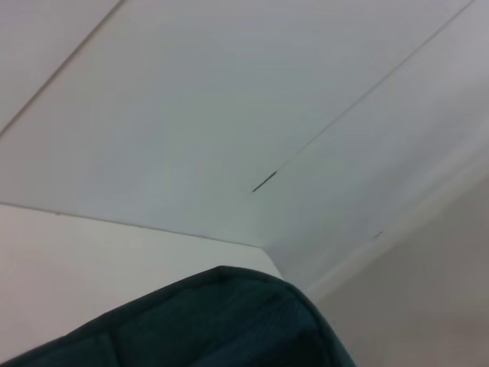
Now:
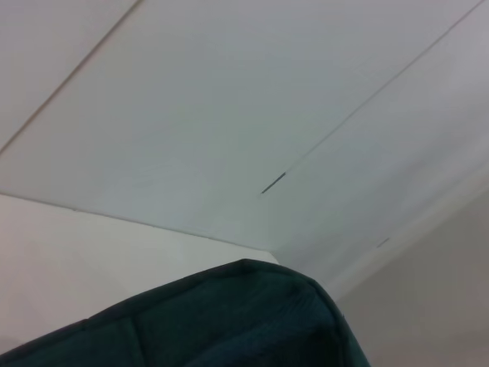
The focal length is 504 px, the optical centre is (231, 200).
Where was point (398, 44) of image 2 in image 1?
[392, 42]
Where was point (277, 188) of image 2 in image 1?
[268, 186]
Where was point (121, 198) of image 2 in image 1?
[107, 201]
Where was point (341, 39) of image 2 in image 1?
[333, 38]
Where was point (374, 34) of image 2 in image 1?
[367, 32]
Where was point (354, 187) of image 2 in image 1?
[347, 183]
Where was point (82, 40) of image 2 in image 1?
[60, 44]
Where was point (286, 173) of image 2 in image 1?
[277, 171]
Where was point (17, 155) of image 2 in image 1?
out of view
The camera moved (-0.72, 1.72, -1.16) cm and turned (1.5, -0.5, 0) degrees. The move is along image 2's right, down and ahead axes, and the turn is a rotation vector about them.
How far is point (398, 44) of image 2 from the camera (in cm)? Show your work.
In image 1: (392, 42)
Lens distortion: small
With the camera's turn undone = (392, 42) rotated by (-1.5, 0.5, 0) degrees = (396, 56)
Parallax in y = 56 - 44 = 12 px
Pixels from centre = 56 - 200 = -144 px
Depth = (focal length * move down - pixels from centre * move ahead) / parallax = (504 * 1.72 - (-144) * (-1.16)) / 12 = (866.88 - 167.04) / 12 = 699.84 / 12 = 58.3 cm
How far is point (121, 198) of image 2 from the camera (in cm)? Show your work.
In image 1: (107, 201)
Lens distortion: small
With the camera's turn undone = (107, 201) rotated by (-1.5, 0.5, 0) degrees = (112, 214)
Parallax in y = 214 - 198 = 16 px
Pixels from centre = 214 - 200 = 14 px
Depth = (focal length * move down - pixels from centre * move ahead) / parallax = (504 * 1.72 - 14 * (-1.16)) / 16 = (866.88 - (-16.24)) / 16 = 883.12 / 16 = 55.2 cm
